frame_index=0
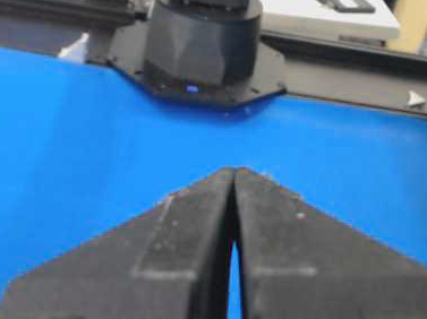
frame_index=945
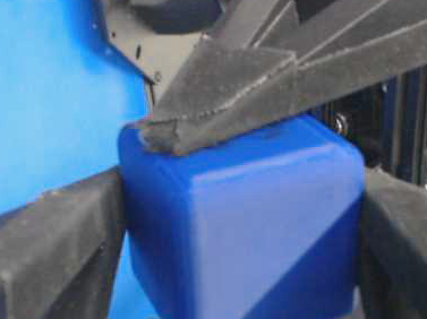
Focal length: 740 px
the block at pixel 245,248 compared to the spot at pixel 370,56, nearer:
the block at pixel 245,248
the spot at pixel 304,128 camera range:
0.15m
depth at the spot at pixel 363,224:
0.13m
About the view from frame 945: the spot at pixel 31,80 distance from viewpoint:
0.49m
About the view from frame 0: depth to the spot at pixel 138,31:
0.84m
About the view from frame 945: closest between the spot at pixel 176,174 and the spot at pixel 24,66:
the spot at pixel 176,174
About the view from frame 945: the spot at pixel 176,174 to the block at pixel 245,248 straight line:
0.02m
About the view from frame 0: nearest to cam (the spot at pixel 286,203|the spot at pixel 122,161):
the spot at pixel 286,203
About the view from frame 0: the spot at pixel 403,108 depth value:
0.80m
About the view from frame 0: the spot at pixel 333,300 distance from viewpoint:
0.08m
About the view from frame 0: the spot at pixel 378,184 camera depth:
0.69m
